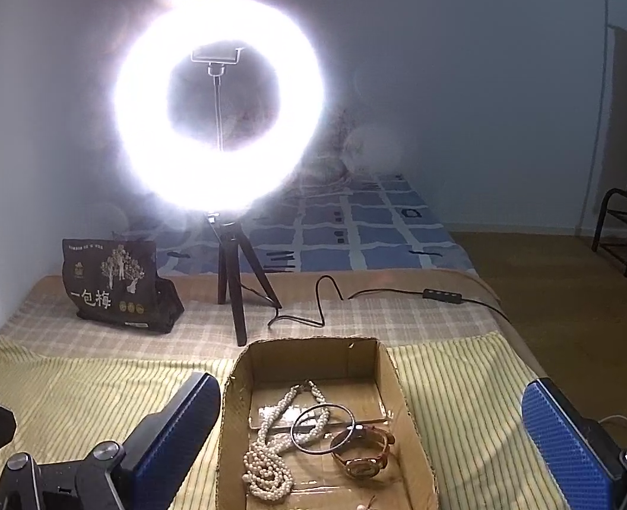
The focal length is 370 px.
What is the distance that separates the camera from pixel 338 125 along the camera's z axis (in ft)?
3.885

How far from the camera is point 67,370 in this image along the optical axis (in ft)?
1.498

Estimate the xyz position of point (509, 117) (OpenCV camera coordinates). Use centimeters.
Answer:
(98.5, -72.5, 159.3)

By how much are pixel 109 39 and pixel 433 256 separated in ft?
6.043

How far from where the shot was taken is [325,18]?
4.803 ft

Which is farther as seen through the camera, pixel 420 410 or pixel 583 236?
pixel 583 236

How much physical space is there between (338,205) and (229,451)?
3.217ft

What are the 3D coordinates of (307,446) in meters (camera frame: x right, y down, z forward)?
(-0.012, 0.203, 0.354)

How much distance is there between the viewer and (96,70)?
1.498m

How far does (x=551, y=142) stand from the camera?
1.612 metres

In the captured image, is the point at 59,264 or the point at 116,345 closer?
the point at 116,345

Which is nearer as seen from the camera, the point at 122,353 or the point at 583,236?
the point at 122,353

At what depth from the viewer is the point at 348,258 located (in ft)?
2.725

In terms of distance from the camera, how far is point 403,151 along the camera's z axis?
67.71 inches

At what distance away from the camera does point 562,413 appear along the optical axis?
74mm

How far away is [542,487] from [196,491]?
14.07 inches

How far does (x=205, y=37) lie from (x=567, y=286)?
156.0 centimetres

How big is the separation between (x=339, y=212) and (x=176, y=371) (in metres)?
0.790

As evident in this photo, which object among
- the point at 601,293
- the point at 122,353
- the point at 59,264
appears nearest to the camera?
the point at 122,353

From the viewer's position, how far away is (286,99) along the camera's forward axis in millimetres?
444

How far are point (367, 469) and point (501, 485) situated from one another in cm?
14.2

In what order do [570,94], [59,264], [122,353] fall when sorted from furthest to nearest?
[570,94]
[59,264]
[122,353]

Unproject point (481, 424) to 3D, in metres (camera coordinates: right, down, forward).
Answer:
(0.188, 0.196, 0.354)
